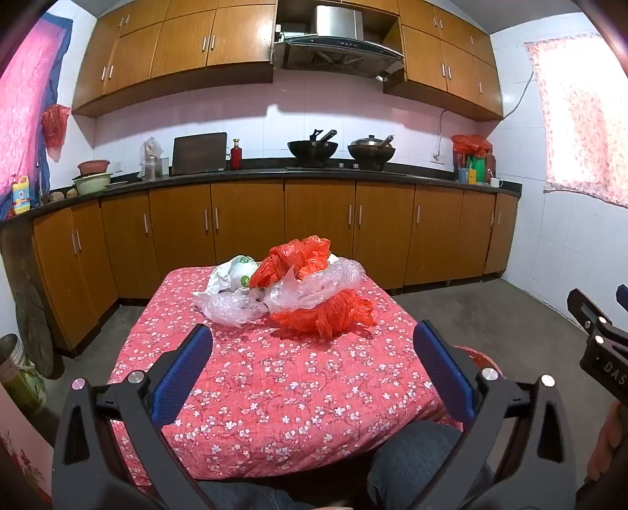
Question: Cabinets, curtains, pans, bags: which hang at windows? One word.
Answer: Curtains

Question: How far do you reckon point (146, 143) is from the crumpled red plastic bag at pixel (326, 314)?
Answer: 167.2 cm

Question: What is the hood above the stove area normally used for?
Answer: It draws away smoke, steam and smells from cooking.

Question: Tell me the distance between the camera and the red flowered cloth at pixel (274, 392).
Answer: 27.7 cm

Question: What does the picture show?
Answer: A kitchen with brown wooden cabinets, pans on a dark counter, and plastic bags on a table covered with a red floral cloth, with black gripper parts in the foreground.

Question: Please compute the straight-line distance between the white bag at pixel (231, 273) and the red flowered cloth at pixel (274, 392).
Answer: 25.0 cm

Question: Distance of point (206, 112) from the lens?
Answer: 145.2 cm

